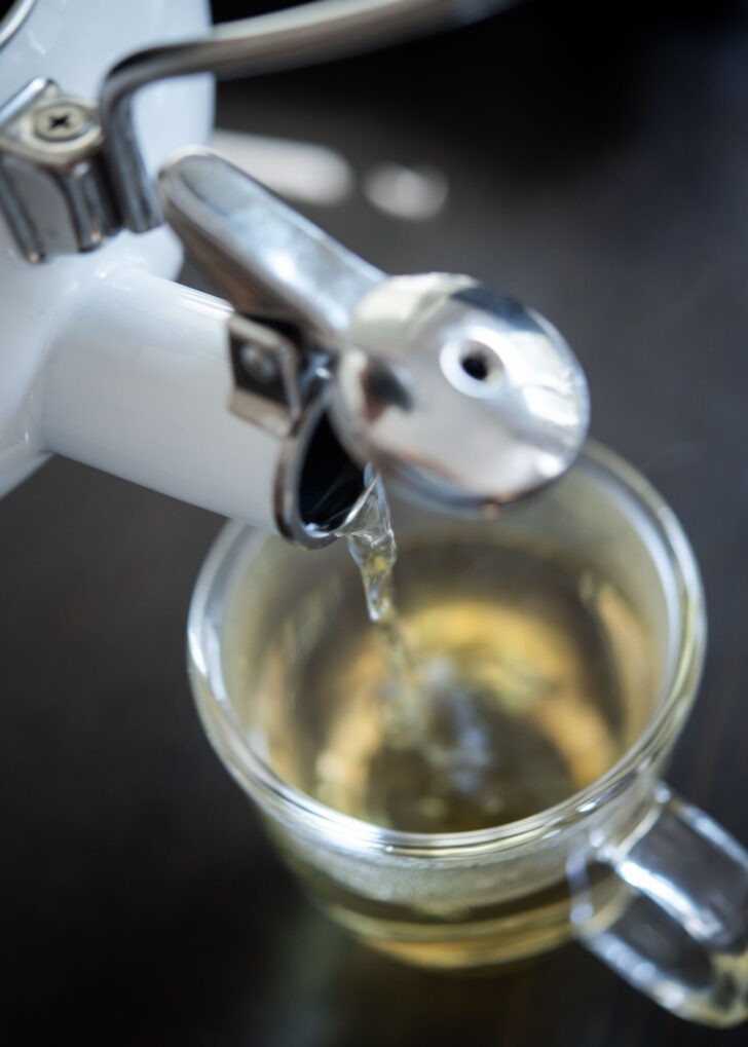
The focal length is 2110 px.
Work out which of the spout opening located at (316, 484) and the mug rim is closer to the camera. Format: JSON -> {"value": "spout opening"}
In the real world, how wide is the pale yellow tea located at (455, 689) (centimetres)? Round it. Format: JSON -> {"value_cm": 7}
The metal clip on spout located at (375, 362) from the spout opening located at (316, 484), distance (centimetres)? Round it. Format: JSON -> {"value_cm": 4}
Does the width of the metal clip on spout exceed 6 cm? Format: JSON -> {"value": false}
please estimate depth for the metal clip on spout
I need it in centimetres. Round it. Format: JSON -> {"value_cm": 24}
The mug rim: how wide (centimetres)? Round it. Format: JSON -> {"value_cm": 8}
